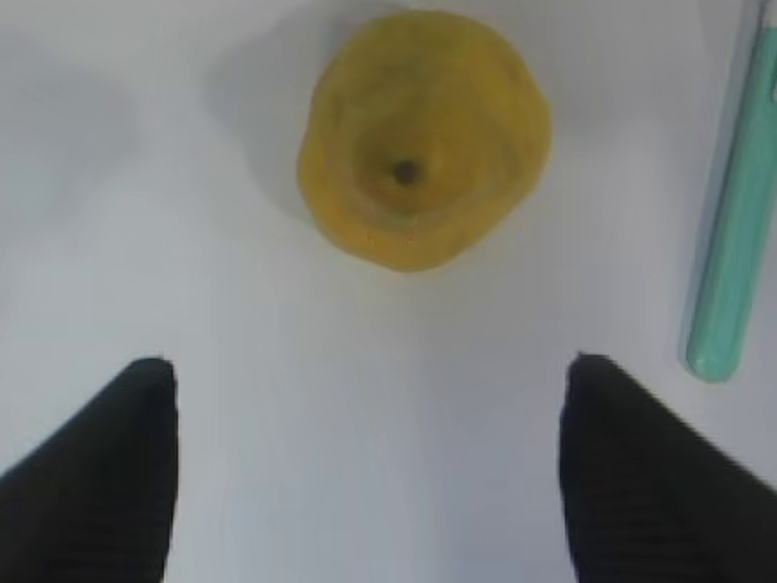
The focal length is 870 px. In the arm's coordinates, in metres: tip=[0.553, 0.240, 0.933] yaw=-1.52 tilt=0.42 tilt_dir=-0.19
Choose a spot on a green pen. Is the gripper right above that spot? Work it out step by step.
Green pen: at (767, 114)
Where the gripper would land: (311, 315)
Error right in the image ≈ 0.147 m
Error up in the image ≈ 0.066 m
Image right, in the arm's axes = (cos(yaw), sin(yaw)) = (cos(-1.52), sin(-1.52)) = (0.051, -0.999)
Image up, in the arm's axes = (-sin(yaw), cos(yaw)) = (0.999, 0.051)
Move = error right × image right + error up × image up = 0.147 × (0.051, -0.999) + 0.066 × (0.999, 0.051) = (0.073, -0.143) m
Target = tip + move = (0.553, 0.240) + (0.073, -0.143) = (0.626, 0.097) m
Distance to move = √(0.073² + (-0.143)²) = 0.161 m
Lined up (within 0.02 m)? 0.161 ≥ 0.02, so no
